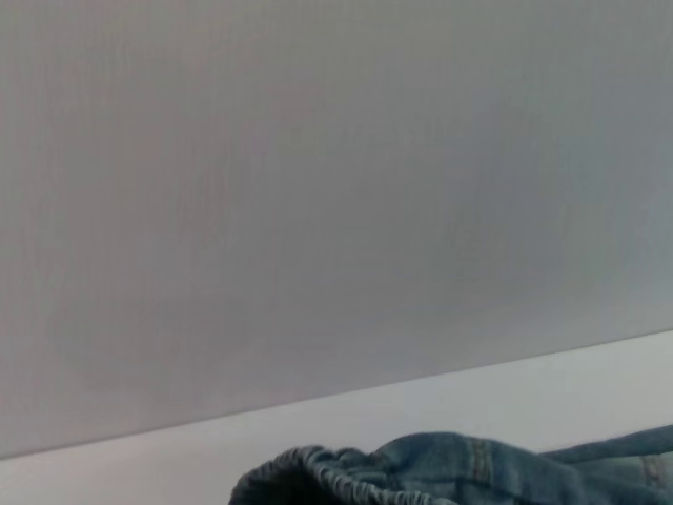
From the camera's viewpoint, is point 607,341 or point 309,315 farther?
point 607,341

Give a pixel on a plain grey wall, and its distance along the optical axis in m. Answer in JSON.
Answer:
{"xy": [338, 190], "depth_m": 0.332}

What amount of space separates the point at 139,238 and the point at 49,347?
0.076 meters

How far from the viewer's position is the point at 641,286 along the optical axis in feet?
1.597

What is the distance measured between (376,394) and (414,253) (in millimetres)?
108

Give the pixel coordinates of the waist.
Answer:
[338,478]

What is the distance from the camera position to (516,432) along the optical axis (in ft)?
1.339

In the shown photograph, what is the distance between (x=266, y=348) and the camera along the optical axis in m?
0.377

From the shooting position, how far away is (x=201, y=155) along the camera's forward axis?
11.61 inches

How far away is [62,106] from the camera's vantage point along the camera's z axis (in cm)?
26.2

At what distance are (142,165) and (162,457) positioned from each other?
0.176 m

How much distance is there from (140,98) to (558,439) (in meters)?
0.319

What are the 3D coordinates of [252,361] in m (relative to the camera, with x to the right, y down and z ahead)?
(-0.045, 0.063, 0.379)

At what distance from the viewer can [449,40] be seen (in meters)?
0.314

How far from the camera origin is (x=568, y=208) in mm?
408

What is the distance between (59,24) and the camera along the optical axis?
243 mm

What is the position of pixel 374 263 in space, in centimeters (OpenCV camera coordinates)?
(2.6, 0.5, 36.9)

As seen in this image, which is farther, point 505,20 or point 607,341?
point 607,341
